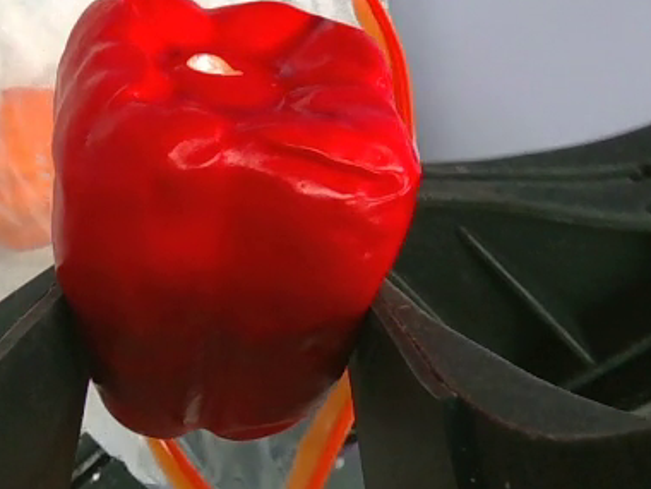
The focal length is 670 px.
The estimated length of the red pepper at 238,169 is 0.09 metres.
Width-wise, the red pepper at 238,169 comes in at 0.06 metres.
